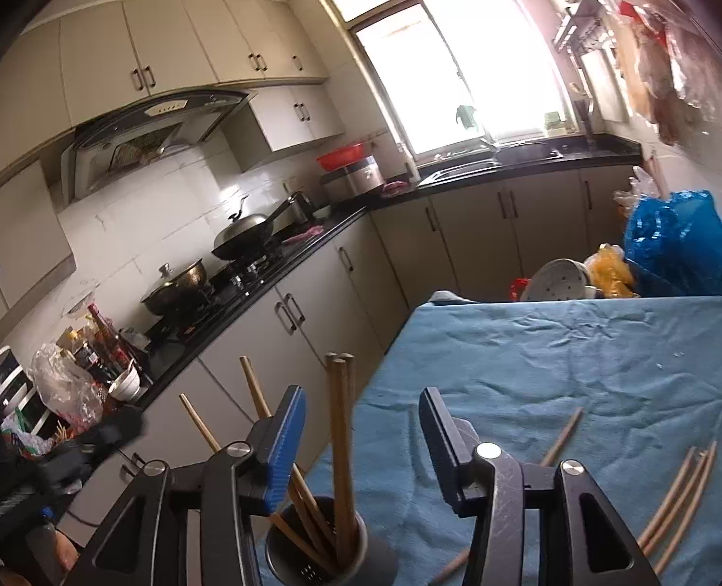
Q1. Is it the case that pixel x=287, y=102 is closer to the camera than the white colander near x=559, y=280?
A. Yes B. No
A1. B. No

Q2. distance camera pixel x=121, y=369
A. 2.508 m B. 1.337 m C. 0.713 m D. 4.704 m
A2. C. 0.713 m

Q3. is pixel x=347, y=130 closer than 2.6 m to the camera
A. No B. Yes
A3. B. Yes

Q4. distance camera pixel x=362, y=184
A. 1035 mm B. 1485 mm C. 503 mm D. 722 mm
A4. B. 1485 mm

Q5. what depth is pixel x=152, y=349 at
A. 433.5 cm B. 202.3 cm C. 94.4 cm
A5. C. 94.4 cm

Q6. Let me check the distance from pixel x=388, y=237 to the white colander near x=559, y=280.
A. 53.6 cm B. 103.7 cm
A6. B. 103.7 cm

